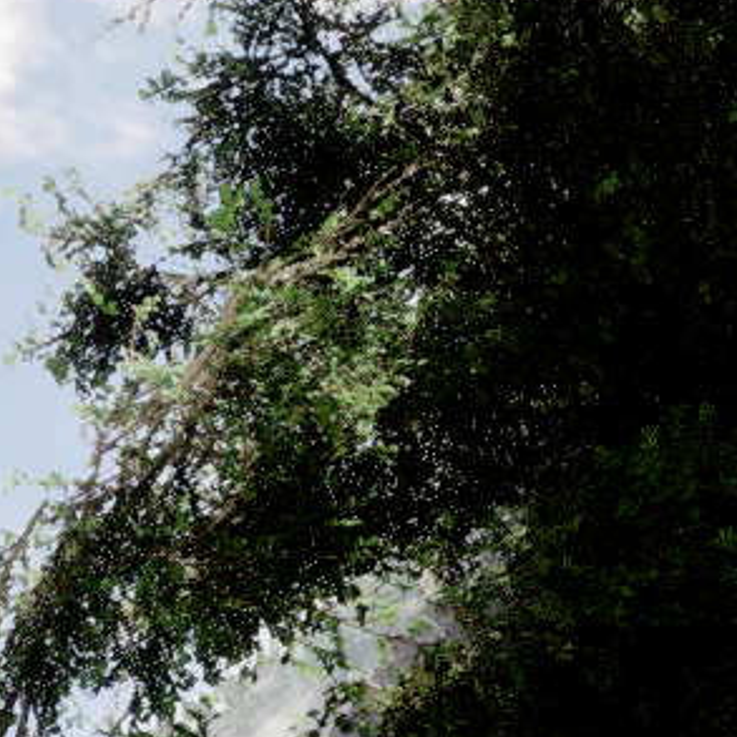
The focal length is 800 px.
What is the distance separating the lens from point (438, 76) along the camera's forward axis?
22.0 feet

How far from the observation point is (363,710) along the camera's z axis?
3.53 m

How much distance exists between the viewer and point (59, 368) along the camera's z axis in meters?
6.81

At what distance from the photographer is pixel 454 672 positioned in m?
3.56

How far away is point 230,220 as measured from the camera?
2.59 meters

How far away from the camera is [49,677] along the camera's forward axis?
3.31m

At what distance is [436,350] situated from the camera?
4.86 m
